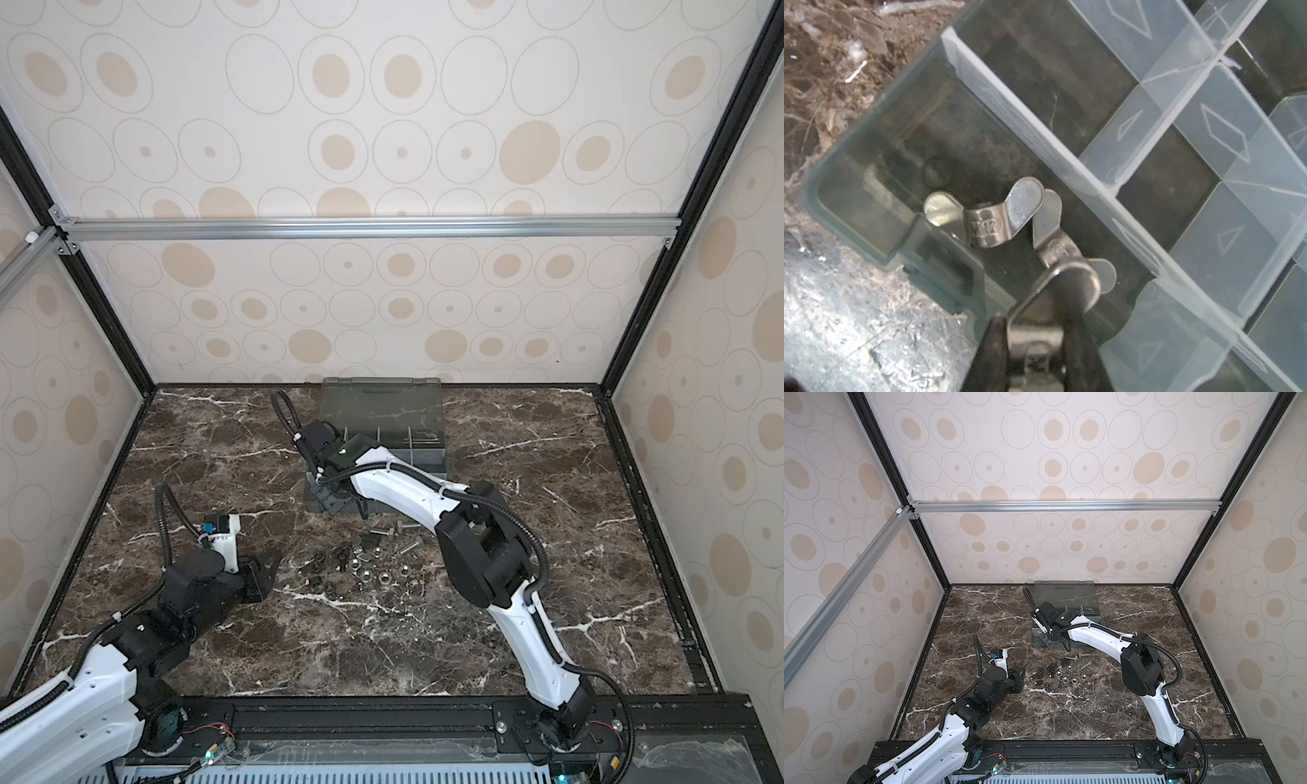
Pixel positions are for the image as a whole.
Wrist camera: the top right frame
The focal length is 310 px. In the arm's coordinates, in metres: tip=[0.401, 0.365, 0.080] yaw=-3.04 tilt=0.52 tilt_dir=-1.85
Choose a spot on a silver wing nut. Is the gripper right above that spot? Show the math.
Silver wing nut: at (1072, 282)
Going straight down, the gripper lands at: (1036, 333)
Gap right in the image: about 0.009 m
Gap up in the image: about 0.017 m
Image right, in the arm's axes = (cos(yaw), sin(yaw)) = (cos(-3.04), sin(-3.04)) = (-0.995, -0.101)
Image up, in the arm's axes = (-sin(yaw), cos(yaw)) = (0.101, -0.995)
Move = gap right * image right + gap up * image up = 0.009 * (-0.995, -0.101) + 0.017 * (0.101, -0.995) = (-0.007, -0.018) m
New position = tip + move = (0.401, 0.365) + (-0.007, -0.018) = (0.394, 0.347) m
Length of the move = sqrt((-0.007)^2 + (-0.018)^2) = 0.019 m
Lined up (within 0.02 m)? 0.019 < 0.02, so yes
